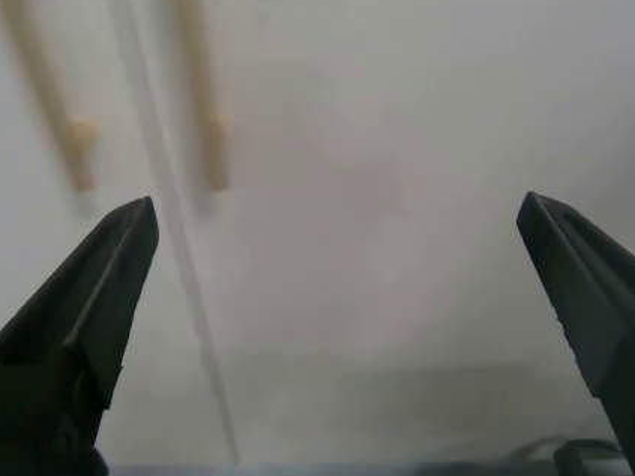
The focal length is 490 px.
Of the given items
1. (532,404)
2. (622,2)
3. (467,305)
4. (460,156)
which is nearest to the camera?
(622,2)

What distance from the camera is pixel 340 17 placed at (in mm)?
229

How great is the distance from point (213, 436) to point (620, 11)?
0.510m

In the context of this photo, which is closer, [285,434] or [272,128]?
[272,128]

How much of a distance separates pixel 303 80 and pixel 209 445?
1.460 feet

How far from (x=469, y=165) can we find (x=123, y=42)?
0.201 metres

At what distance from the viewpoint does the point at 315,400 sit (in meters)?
0.482

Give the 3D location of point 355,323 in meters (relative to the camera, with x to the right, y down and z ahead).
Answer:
(0.031, 0.069, 0.398)

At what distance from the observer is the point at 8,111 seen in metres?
0.252

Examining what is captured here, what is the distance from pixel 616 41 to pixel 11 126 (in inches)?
12.58

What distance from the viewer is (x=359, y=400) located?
0.487 meters

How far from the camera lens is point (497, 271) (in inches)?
14.31

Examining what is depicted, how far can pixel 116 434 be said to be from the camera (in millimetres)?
515

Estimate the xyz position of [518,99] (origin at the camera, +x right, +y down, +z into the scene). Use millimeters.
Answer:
(110, -75, 266)

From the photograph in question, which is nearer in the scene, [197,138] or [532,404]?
[197,138]

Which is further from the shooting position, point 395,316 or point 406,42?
point 395,316

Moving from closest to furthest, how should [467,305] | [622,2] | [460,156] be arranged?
1. [622,2]
2. [460,156]
3. [467,305]

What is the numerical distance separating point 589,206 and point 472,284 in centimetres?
9.7

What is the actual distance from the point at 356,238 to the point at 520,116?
0.124 meters

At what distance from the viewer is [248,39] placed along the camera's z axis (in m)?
0.234

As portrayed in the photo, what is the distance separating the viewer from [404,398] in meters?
0.493

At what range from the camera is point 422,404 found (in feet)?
1.649

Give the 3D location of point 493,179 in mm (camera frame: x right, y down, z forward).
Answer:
(109, -36, 303)
